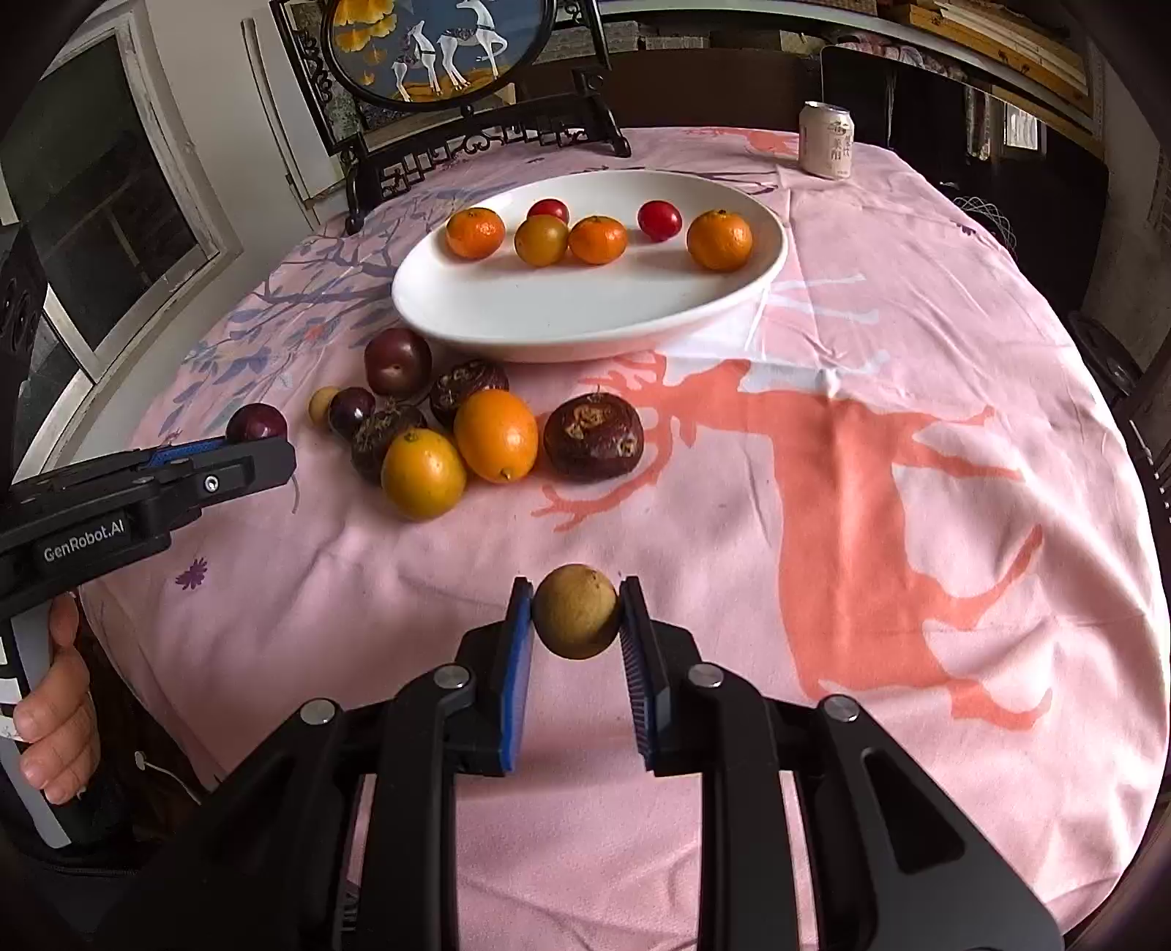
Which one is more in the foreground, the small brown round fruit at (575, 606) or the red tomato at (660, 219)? small brown round fruit
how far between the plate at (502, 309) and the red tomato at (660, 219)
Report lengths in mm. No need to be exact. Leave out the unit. 126
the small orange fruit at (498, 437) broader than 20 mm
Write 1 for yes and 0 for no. 1
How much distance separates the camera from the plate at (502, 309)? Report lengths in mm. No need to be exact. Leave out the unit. 261
